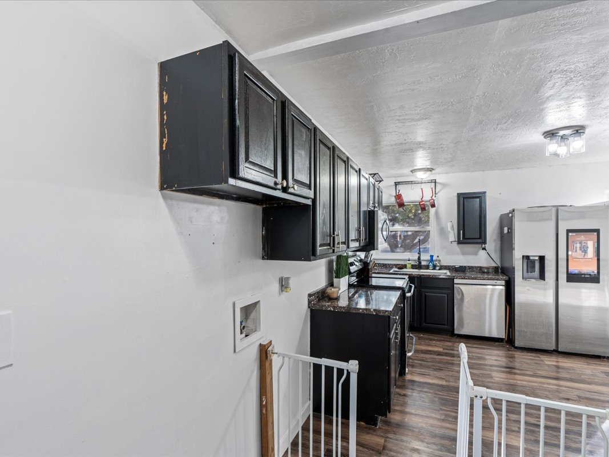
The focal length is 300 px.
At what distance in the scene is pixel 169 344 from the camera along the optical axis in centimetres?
118

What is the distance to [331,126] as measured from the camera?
277 centimetres

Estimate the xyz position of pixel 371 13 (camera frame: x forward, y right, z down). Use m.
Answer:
(1.37, 0.30, -0.97)

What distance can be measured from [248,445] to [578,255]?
426 centimetres

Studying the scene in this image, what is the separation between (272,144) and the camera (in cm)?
133

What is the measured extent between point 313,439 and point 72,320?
202cm

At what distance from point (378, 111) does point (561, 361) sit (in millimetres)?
3647

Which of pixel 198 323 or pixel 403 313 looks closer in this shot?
pixel 198 323

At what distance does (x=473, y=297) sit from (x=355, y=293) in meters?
2.32

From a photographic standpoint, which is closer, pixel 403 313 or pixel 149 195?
pixel 149 195

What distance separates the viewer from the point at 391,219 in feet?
17.8

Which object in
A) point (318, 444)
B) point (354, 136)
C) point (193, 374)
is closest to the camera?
point (193, 374)

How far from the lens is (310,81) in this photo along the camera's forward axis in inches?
78.4

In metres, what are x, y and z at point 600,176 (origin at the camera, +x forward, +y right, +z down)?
(4.21, 4.12, -0.72)

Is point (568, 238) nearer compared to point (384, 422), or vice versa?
point (384, 422)

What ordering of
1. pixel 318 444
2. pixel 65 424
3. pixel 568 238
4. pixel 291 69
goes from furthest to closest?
pixel 568 238 → pixel 318 444 → pixel 291 69 → pixel 65 424

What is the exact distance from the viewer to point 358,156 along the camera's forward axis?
12.5 feet

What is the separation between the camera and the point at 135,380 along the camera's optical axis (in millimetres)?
1048

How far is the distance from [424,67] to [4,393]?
2242 millimetres

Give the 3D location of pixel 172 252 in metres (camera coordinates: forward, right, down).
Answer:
(1.20, -0.52, 0.10)

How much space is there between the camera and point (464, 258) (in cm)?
491

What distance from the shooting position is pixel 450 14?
4.30 ft

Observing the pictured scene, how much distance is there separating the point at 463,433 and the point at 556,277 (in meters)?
3.25
